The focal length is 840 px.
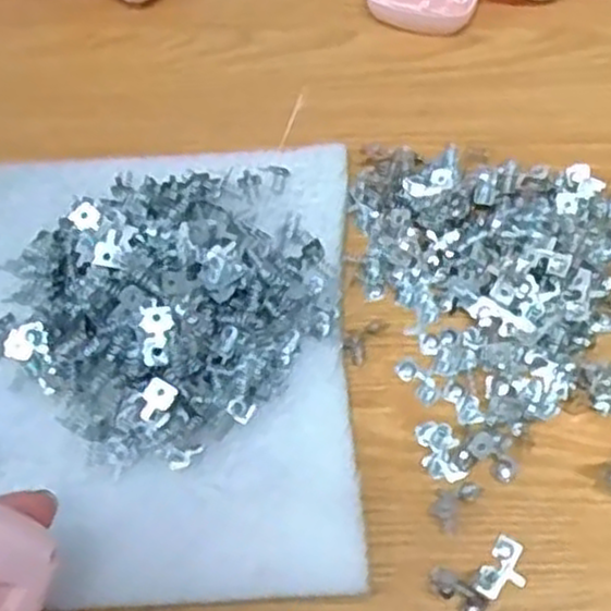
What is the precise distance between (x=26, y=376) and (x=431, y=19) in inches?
9.81

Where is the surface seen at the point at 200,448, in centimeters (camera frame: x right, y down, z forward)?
(-3.8, 5.2, 31.1)

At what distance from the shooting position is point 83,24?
0.43 m

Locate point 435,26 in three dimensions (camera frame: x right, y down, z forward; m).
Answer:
(0.064, -0.138, 0.404)

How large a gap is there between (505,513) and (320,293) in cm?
10.6

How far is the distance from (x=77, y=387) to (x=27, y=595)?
0.08 metres

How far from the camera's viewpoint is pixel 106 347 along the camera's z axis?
315mm

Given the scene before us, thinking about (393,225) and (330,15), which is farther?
(330,15)

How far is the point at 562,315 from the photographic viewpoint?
1.031ft

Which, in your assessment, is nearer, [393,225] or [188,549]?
[188,549]

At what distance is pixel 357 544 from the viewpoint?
0.968 ft

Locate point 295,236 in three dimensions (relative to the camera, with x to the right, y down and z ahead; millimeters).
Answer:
(-4, -29, 345)

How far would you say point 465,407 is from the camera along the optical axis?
31.6 cm

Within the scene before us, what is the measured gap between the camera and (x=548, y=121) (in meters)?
0.38

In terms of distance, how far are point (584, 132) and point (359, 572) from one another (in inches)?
8.62

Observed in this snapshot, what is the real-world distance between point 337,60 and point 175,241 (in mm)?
136

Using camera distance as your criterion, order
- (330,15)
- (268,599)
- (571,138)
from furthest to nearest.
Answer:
(330,15), (571,138), (268,599)

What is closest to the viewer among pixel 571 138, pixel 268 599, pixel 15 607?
pixel 15 607

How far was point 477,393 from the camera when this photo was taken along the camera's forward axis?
12.45 inches

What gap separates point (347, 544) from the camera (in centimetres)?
29.5

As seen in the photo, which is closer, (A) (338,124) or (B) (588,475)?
(B) (588,475)

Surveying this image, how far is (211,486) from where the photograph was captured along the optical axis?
30.7 cm

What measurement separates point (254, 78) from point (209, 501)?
205 mm
